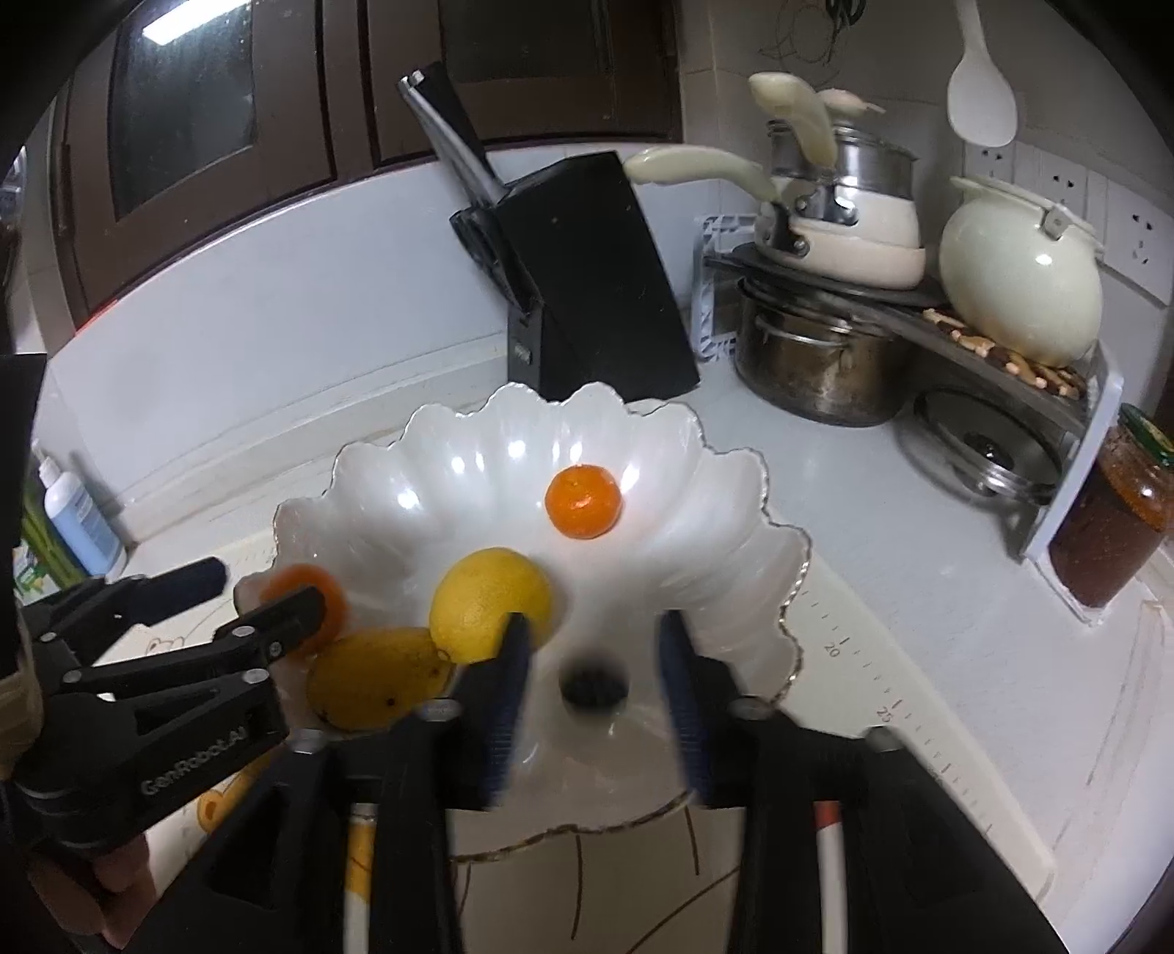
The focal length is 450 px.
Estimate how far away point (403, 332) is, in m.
0.386
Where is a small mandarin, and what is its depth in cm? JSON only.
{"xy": [584, 502], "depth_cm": 26.3}
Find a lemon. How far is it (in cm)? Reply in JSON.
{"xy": [490, 604], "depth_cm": 19.0}
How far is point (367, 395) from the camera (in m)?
0.396
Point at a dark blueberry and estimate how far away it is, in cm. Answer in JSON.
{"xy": [593, 683], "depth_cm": 20.8}
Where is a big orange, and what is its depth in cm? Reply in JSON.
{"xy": [335, 603], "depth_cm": 19.4}
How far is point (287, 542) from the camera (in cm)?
22.3
